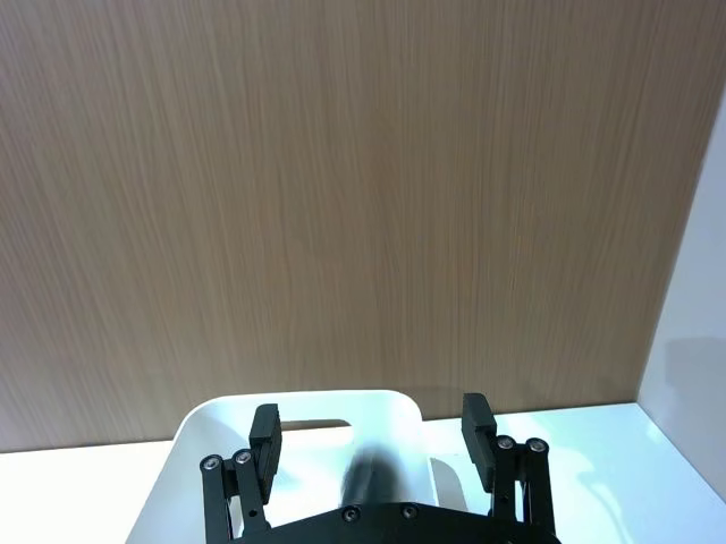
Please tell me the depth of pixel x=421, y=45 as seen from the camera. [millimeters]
337 mm
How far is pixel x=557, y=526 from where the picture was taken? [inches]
15.9 in
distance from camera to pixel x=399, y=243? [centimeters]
40.9 cm
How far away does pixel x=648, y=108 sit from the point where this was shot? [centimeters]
36.3 cm
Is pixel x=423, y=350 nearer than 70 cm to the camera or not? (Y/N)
Y
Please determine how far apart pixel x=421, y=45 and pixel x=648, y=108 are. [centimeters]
19.5 cm
